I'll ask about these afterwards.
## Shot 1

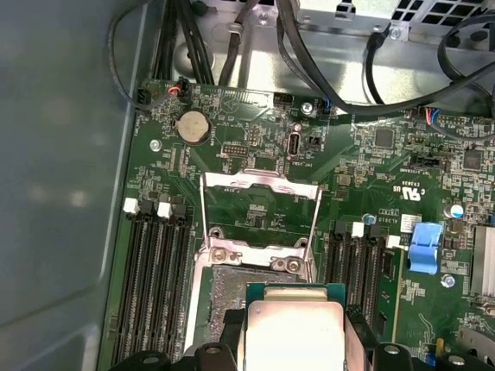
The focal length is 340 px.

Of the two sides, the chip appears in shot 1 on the right.
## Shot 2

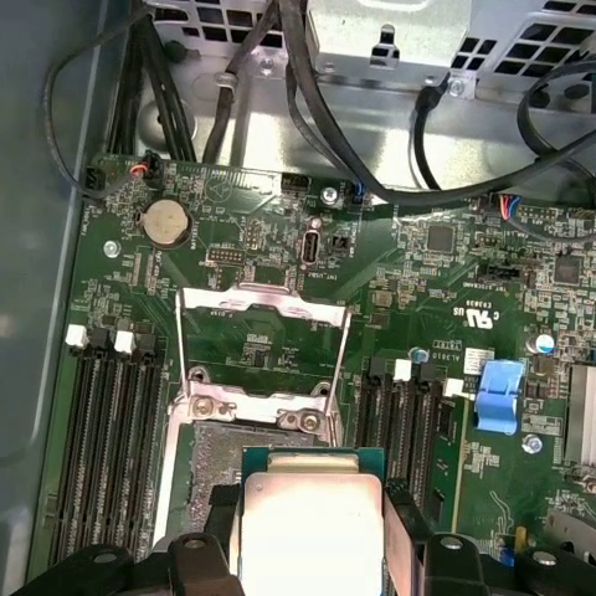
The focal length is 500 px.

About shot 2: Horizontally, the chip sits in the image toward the right.
